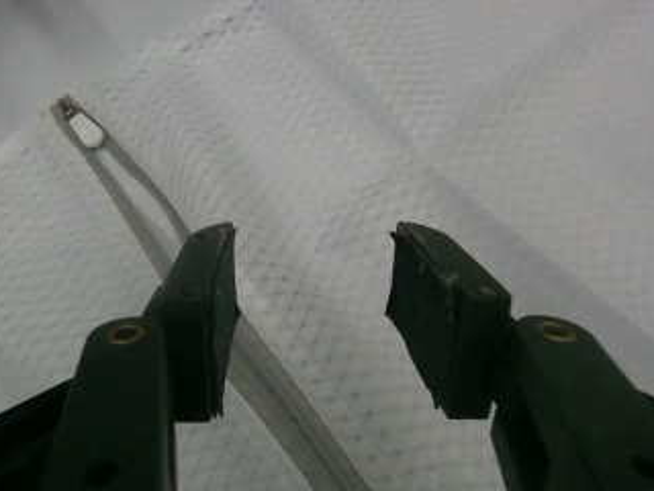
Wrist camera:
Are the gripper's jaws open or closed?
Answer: The gripper's jaws are open, with a gap between them.
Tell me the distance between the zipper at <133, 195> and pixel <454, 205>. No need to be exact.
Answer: around 14 cm
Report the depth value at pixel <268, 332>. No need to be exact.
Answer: around 16 cm
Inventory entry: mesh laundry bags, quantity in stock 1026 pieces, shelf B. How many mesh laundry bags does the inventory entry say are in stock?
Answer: 1026 pieces
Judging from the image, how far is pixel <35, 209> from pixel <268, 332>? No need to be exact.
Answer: around 12 cm
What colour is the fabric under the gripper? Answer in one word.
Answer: White
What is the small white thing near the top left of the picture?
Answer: It looks like the pull tab of a zipper.
